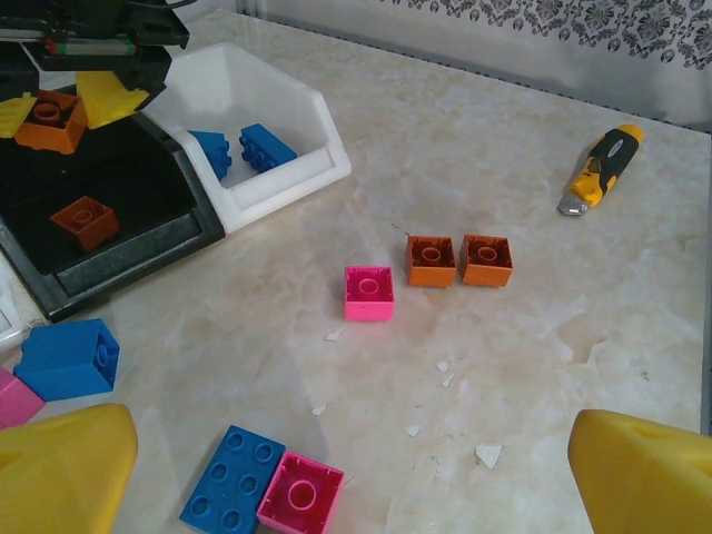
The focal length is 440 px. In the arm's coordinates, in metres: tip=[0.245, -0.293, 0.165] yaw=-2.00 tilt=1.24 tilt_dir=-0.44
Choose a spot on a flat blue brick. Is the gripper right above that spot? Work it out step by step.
Flat blue brick: at (231, 480)
Where the gripper would land: below the picture
Offset right in the picture ≈ -0.051 m
Offset up in the picture ≈ 0.033 m
Picture right, in the arm's axes = (cos(yaw), sin(yaw)) = (cos(-2.00), sin(-2.00)) = (-0.416, -0.909)
Picture up, in the arm's axes = (-sin(yaw), cos(yaw)) = (0.909, -0.416)
Move = offset right × picture right + offset up × picture up = -0.051 × (-0.416, -0.909) + 0.033 × (0.909, -0.416) = (0.051, 0.033) m
New position = tip + move = (0.245, -0.293) + (0.051, 0.033) = (0.296, -0.260) m
Length of the move = √(0.051² + 0.033²) = 0.061 m
Lined up (within 0.02 m)? 0.061 ≥ 0.02, so no
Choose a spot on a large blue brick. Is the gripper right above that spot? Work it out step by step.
Large blue brick: at (70, 358)
Where the gripper would land: below the picture
Offset right in the picture ≈ -0.149 m
Offset up in the picture ≈ 0.089 m
Picture right, in the arm's axes = (cos(yaw), sin(yaw)) = (cos(-2.00), sin(-2.00)) = (-0.416, -0.909)
Picture up, in the arm's axes = (-sin(yaw), cos(yaw)) = (0.909, -0.416)
Move = offset right × picture right + offset up × picture up = -0.149 × (-0.416, -0.909) + 0.089 × (0.909, -0.416) = (0.143, 0.098) m
New position = tip + move = (0.245, -0.293) + (0.143, 0.098) = (0.388, -0.195) m
Length of the move = √(0.143² + 0.098²) = 0.173 m
Lined up (within 0.02 m)? 0.173 ≥ 0.02, so no
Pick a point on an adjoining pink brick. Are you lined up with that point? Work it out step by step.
Adjoining pink brick: at (302, 494)
Where the gripper would land: below the picture
Offset right in the picture ≈ -0.017 m
Offset up in the picture ≈ 0.027 m
Picture right, in the arm's axes = (cos(yaw), sin(yaw)) = (cos(-2.00), sin(-2.00)) = (-0.416, -0.909)
Picture up, in the arm's axes = (-sin(yaw), cos(yaw)) = (0.909, -0.416)
Move = offset right × picture right + offset up × picture up = -0.017 × (-0.416, -0.909) + 0.027 × (0.909, -0.416) = (0.032, 0.004) m
New position = tip + move = (0.245, -0.293) + (0.032, 0.004) = (0.277, -0.289) m
Length of the move = √(0.032² + 0.004²) = 0.032 m
Lined up (within 0.02 m)? 0.032 ≥ 0.02, so no
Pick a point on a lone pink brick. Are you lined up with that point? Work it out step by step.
Lone pink brick: at (367, 294)
Where the gripper would land: below the picture
Offset right in the picture ≈ 0.015 m
Offset up in the picture ≈ 0.149 m
Picture right, in the arm's axes = (cos(yaw), sin(yaw)) = (cos(-2.00), sin(-2.00)) = (-0.416, -0.909)
Picture up, in the arm's axes = (-sin(yaw), cos(yaw)) = (0.909, -0.416)
Move = offset right × picture right + offset up × picture up = 0.015 × (-0.416, -0.909) + 0.149 × (0.909, -0.416) = (0.129, -0.076) m
New position = tip + move = (0.245, -0.293) + (0.129, -0.076) = (0.374, -0.369) m
Length of the move = √(0.129² + (-0.076)²) = 0.150 m
Lined up (within 0.02 m)? 0.150 ≥ 0.02, so no
